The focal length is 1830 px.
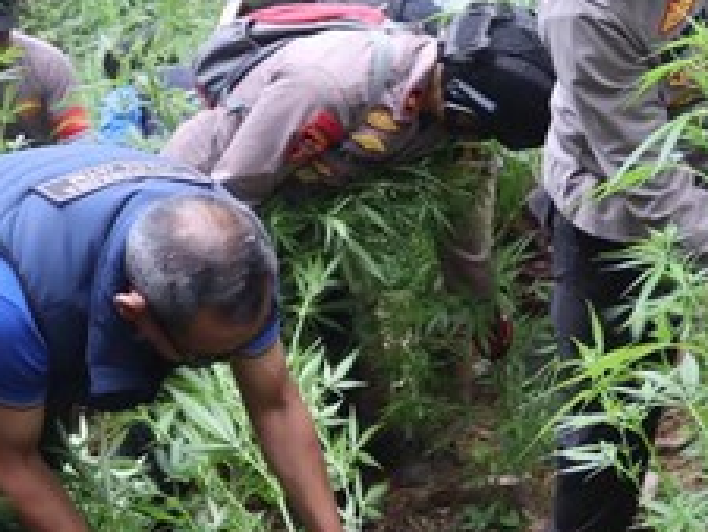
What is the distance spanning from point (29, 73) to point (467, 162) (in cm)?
179

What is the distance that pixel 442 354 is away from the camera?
16.5 ft

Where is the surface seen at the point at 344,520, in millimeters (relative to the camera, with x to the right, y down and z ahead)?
(-18, 511, 3678)

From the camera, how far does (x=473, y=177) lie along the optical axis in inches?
185

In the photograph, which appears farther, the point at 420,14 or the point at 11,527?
the point at 420,14

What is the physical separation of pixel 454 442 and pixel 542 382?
18.0 inches

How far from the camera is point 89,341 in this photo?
3065 mm

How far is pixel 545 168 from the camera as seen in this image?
3.73 m

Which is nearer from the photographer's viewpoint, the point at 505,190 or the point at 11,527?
the point at 11,527

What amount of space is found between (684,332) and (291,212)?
1641 mm

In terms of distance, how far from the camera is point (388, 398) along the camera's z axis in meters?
4.89

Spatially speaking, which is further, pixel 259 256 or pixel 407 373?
pixel 407 373

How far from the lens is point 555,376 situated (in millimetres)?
4162

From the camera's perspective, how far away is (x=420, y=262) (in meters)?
4.64

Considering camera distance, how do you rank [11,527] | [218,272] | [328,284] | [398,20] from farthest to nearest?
1. [398,20]
2. [328,284]
3. [11,527]
4. [218,272]

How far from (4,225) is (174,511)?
2.52 feet

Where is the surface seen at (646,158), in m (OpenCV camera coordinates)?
(0.55, -0.20, 3.40)

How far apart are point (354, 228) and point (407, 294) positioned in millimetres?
344

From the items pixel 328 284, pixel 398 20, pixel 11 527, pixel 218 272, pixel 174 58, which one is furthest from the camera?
pixel 174 58

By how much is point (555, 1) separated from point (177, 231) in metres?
0.94

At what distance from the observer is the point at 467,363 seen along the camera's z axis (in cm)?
503

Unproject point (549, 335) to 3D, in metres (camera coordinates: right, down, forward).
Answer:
(0.55, 0.19, 5.08)

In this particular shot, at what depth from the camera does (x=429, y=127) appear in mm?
4439
